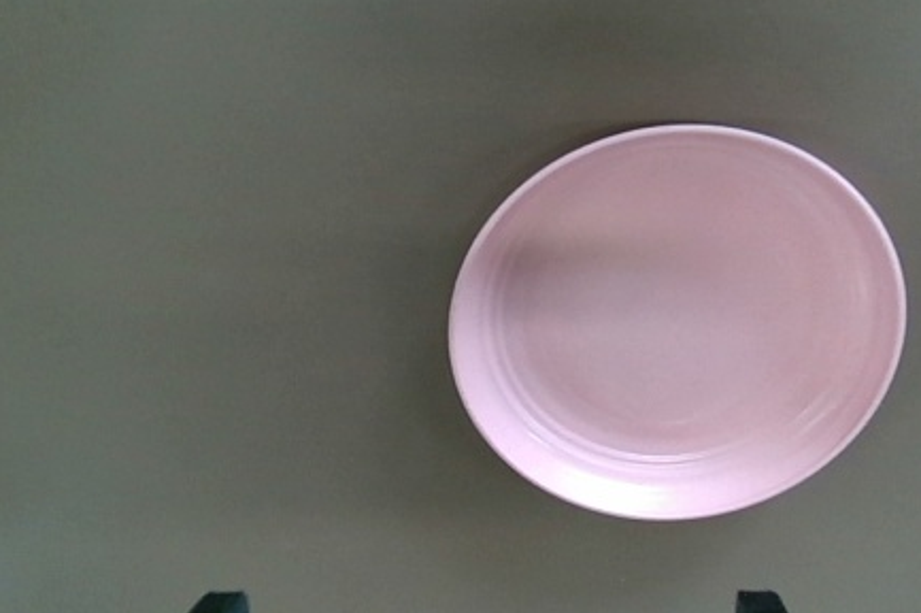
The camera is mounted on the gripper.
Q: Does the pink plate at (679, 305) measure under 9.3 cm across? Write 1 for yes and 0 for no.
A: 0
Q: Tell me: right or left, which way does the pink plate at (679, 305) have to move to be centred across the width of the photo?
A: Left.
